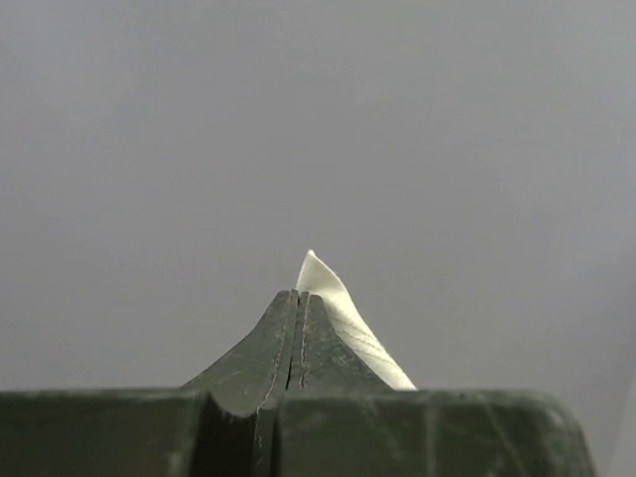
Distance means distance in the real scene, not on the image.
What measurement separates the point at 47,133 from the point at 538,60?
739mm

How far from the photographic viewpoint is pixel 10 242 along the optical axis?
24.20 inches

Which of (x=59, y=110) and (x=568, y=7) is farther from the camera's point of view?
(x=568, y=7)

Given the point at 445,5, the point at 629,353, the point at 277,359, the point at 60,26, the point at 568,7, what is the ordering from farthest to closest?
the point at 629,353, the point at 568,7, the point at 445,5, the point at 60,26, the point at 277,359

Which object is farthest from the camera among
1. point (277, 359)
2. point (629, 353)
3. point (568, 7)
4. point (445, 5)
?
point (629, 353)

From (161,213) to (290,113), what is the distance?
228 mm

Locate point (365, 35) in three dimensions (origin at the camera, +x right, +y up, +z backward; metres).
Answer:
(0.069, 0.295, -0.701)

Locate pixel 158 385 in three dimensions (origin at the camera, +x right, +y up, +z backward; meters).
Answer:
(-0.231, -0.213, -0.690)

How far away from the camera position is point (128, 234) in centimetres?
65.1

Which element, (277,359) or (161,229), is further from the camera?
(161,229)

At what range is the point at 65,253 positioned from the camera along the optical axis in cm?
63.4

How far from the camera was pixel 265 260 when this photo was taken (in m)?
0.707

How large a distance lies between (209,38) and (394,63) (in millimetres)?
268

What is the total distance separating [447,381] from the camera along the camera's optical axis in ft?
2.705

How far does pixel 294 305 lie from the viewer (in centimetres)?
12.9

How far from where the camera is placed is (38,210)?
618 mm

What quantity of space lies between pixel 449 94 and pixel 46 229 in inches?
24.03

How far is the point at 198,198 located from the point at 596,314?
0.749 m

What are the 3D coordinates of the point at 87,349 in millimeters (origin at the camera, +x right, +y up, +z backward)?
(-316, -153, -655)

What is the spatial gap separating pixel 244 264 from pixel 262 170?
0.455 ft

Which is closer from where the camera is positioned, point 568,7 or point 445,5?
point 445,5

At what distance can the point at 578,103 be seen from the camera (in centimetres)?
81.6

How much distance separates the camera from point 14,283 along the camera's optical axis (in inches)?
24.48
